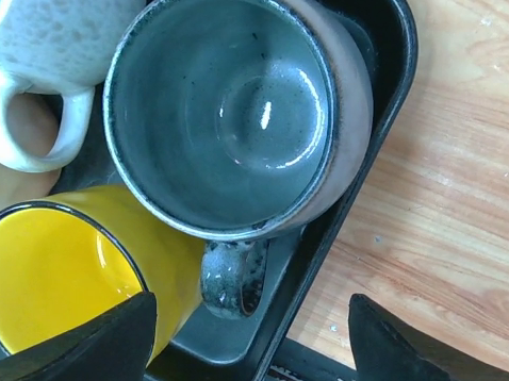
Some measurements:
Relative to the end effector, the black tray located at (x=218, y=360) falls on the left.
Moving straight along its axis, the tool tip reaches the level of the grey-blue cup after 0.11 m.
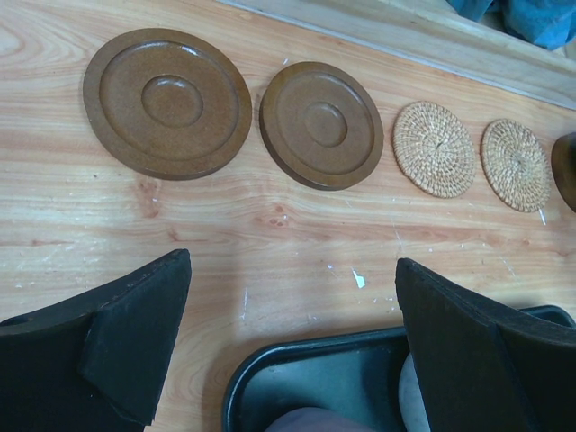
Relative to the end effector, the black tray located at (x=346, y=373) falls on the right.
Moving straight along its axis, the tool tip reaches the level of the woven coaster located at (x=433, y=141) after 0.19 m.
